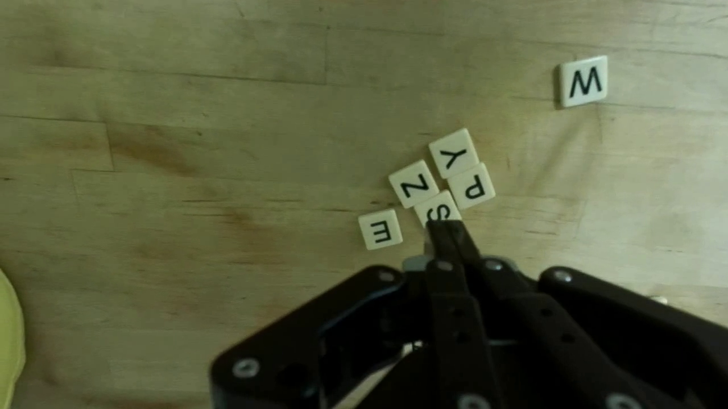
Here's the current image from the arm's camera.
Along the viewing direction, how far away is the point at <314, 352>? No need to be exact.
around 4 in
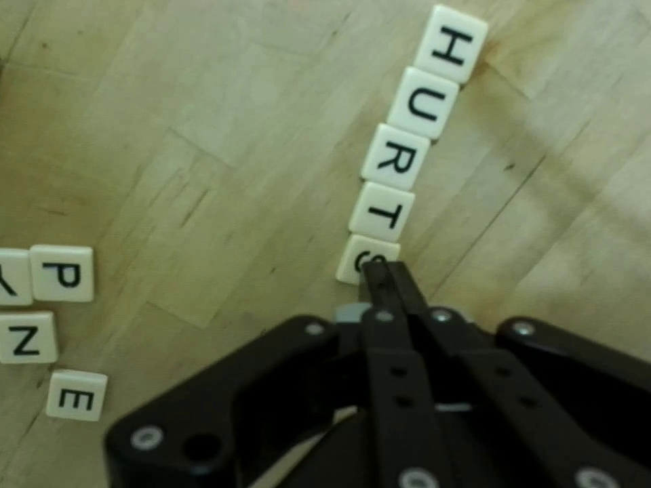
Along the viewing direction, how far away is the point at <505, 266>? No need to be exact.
around 8 in
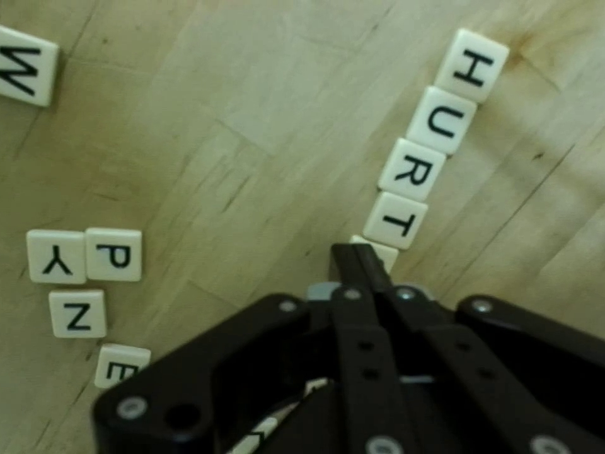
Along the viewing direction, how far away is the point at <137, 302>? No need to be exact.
around 7 in
